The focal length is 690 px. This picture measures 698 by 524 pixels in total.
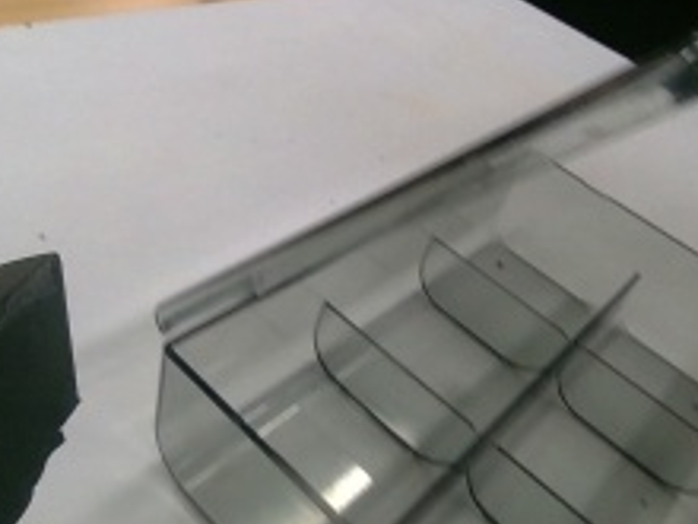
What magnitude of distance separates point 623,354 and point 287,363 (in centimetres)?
13.5

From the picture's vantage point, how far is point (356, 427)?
0.683 feet

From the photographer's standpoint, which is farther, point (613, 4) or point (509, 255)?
point (613, 4)

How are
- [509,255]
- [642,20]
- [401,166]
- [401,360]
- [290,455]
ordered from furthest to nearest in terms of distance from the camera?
[642,20], [401,166], [509,255], [401,360], [290,455]

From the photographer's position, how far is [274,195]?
28.6 cm

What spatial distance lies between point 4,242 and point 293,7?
0.276 metres

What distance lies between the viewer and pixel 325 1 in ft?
1.520

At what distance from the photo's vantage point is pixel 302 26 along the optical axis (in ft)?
1.380

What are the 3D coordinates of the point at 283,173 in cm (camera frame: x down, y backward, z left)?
(-3.9, -30.0, 2.9)

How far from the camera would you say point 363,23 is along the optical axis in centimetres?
45.3

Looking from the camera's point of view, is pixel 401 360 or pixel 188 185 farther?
pixel 188 185

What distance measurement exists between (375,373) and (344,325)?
0.072 ft

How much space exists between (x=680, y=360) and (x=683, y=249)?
1.83 inches

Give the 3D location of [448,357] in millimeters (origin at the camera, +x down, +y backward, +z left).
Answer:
(33, -242, -35)

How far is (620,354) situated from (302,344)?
127 mm

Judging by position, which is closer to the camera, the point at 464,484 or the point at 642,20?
the point at 464,484

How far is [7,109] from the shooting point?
0.915 feet

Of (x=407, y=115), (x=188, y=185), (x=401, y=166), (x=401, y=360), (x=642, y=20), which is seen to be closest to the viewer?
(x=401, y=360)

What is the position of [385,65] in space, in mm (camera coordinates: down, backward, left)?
(-117, -414, -21)

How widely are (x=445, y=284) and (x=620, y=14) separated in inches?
31.36

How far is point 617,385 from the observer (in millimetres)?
255

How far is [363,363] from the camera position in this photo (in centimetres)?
22.8

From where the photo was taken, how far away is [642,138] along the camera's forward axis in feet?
1.438
